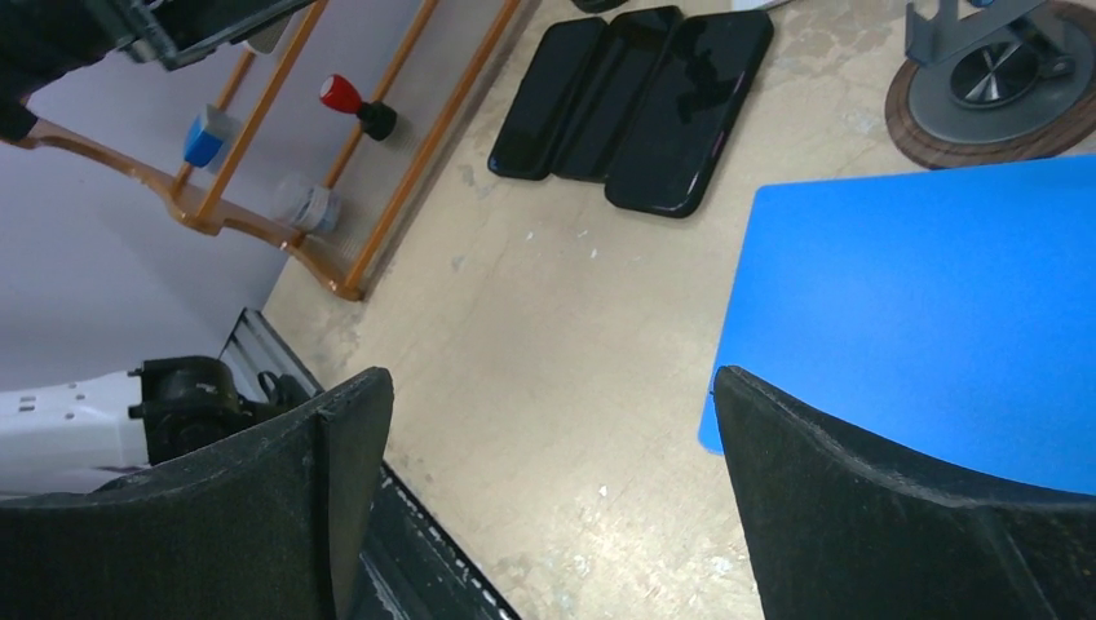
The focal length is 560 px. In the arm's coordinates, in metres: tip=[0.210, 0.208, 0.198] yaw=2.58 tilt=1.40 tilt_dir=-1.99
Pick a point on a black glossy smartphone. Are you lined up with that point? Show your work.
Black glossy smartphone: pixel (671, 147)
Spot straight below the gripper: (783, 475)
Error right in the image: about -0.032 m
Error up in the image: about 0.218 m
Image right, in the arm's axes = (cos(yaw), sin(yaw)) = (cos(2.58), sin(2.58)) = (-0.846, 0.533)
Image up, in the arm's axes = (-sin(yaw), cos(yaw)) = (-0.533, -0.846)
Move = error right * image right + error up * image up = -0.032 * (-0.846, 0.533) + 0.218 * (-0.533, -0.846) = (-0.089, -0.201) m
New position = tip + move = (0.210, 0.208) + (-0.089, -0.201) = (0.121, 0.007) m
Distance to move = sqrt((-0.089)^2 + (-0.201)^2) = 0.220 m
Lined up (within 0.02 m)? 0.220 >= 0.02, so no
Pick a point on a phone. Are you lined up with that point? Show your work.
Phone: pixel (637, 32)
Spot straight below the gripper: (783, 475)
Error right in the image: about -0.046 m
Error up in the image: about 0.340 m
Image right, in the arm's axes = (cos(yaw), sin(yaw)) = (cos(2.58), sin(2.58)) = (-0.846, 0.533)
Image up, in the arm's axes = (-sin(yaw), cos(yaw)) = (-0.533, -0.846)
Move = error right * image right + error up * image up = -0.046 * (-0.846, 0.533) + 0.340 * (-0.533, -0.846) = (-0.142, -0.312) m
New position = tip + move = (0.210, 0.208) + (-0.142, -0.312) = (0.068, -0.104) m
Distance to move = sqrt((-0.142)^2 + (-0.312)^2) = 0.343 m
Lined up (within 0.02 m)? 0.343 >= 0.02, so no
